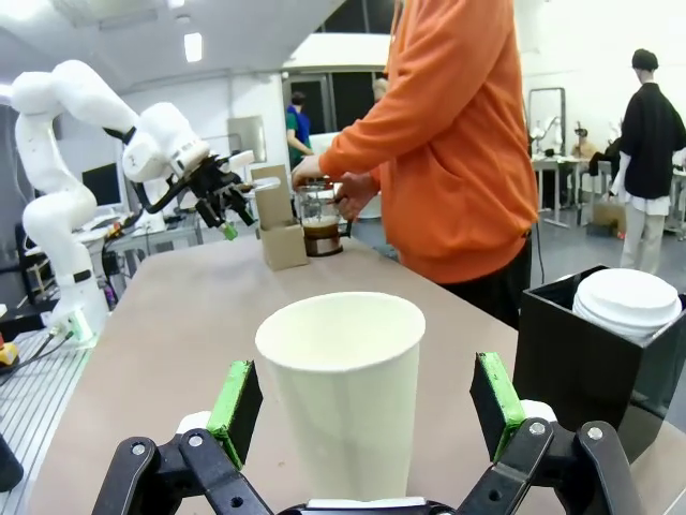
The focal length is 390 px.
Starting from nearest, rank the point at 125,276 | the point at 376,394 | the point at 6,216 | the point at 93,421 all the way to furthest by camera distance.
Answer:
1. the point at 376,394
2. the point at 93,421
3. the point at 125,276
4. the point at 6,216

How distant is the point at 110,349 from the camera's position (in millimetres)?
544

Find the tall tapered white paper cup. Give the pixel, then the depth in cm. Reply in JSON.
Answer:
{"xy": [343, 377], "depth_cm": 16.5}

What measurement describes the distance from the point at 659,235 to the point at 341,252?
2292 millimetres

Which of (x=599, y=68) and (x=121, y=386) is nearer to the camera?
(x=121, y=386)

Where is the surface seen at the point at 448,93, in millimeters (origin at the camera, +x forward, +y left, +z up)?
(599, -178, 293)

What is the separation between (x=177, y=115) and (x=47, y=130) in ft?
1.303

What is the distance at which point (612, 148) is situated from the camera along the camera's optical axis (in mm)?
3555

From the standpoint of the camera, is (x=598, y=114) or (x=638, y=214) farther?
(x=598, y=114)

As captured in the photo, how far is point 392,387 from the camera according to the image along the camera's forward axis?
0.577 ft

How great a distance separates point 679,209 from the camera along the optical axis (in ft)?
11.868

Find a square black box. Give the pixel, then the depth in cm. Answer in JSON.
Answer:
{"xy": [579, 354], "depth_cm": 22.0}

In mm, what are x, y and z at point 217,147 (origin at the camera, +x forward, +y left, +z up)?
(6133, 2120, 2016)

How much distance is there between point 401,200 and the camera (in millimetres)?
774

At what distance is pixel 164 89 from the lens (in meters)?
5.537

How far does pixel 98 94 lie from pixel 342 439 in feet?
2.970

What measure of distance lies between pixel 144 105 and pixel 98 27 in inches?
117.65

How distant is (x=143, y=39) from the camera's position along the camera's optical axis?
3.400 m

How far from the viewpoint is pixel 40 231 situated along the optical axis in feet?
2.395
